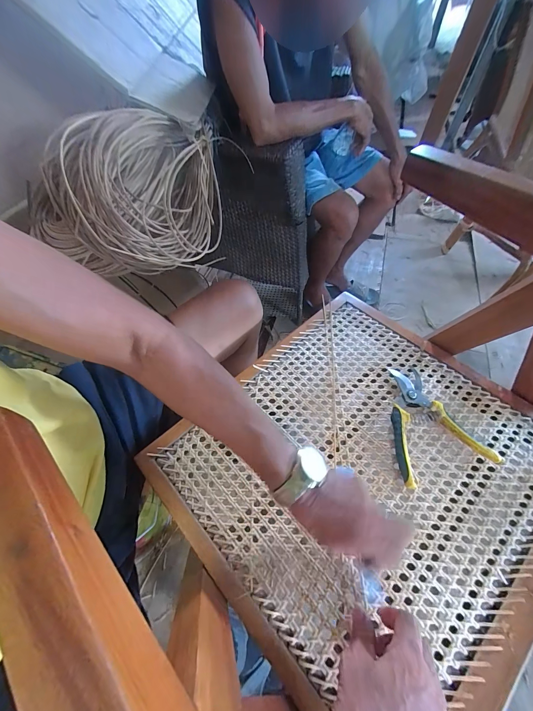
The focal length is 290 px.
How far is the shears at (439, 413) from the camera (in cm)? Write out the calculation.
Opposite edges: (387, 368), (502, 463)
True span across the line of sight ≈ 23.0 cm
Span in the image = √((502 - 387)² + (463 - 368)²) = 149 px
Depth = focal length · true span / span in the image = 290 · 23.0 / 149 = 44.8 cm
